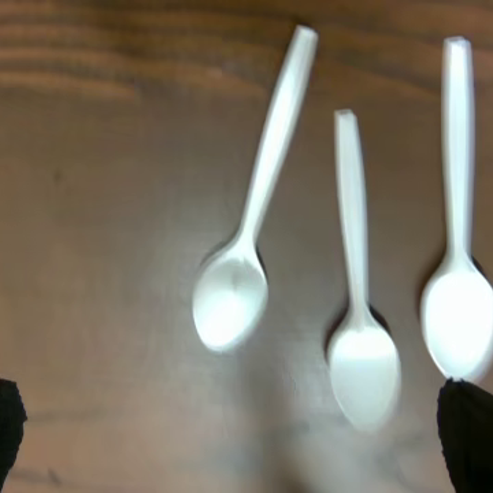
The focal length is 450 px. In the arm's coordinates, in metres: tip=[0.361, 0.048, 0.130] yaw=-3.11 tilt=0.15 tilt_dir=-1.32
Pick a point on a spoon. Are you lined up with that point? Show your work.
Spoon: pixel (229, 299)
Going straight down, the gripper lands at: (232, 231)
Error right in the picture ≈ -0.001 m
Error up in the picture ≈ -0.038 m
Picture right, in the arm's axes = (cos(yaw), sin(yaw)) = (cos(-3.11), sin(-3.11)) = (-1.000, -0.032)
Picture up, in the arm's axes = (-sin(yaw), cos(yaw)) = (0.032, -1.000)
Move = error right * picture right + error up * picture up = -0.001 * (-1.000, -0.032) + (-0.038) * (0.032, -1.000) = (0.000, 0.038) m
Target = tip + move = (0.361, 0.048) + (0.000, 0.038) = (0.361, 0.086) m
Distance to move = sqrt(0.000^2 + 0.038^2) = 0.038 m
Lined up (within 0.02 m)? 0.038 >= 0.02, so no
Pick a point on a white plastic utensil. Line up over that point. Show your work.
White plastic utensil: pixel (363, 355)
Going straight down, the gripper lands at: (232, 231)
Error right in the picture ≈ 0.074 m
Error up in the picture ≈ -0.069 m
Picture right, in the arm's axes = (cos(yaw), sin(yaw)) = (cos(-3.11), sin(-3.11)) = (-1.000, -0.032)
Picture up, in the arm's axes = (-sin(yaw), cos(yaw)) = (0.032, -1.000)
Move = error right * picture right + error up * picture up = 0.074 * (-1.000, -0.032) + (-0.069) * (0.032, -1.000) = (-0.076, 0.067) m
Target = tip + move = (0.361, 0.048) + (-0.076, 0.067) = (0.285, 0.115) m
Distance to move = sqrt((-0.076)^2 + 0.067^2) = 0.101 m
Lined up before moving (within 0.02 m)? 0.101 >= 0.02, so no
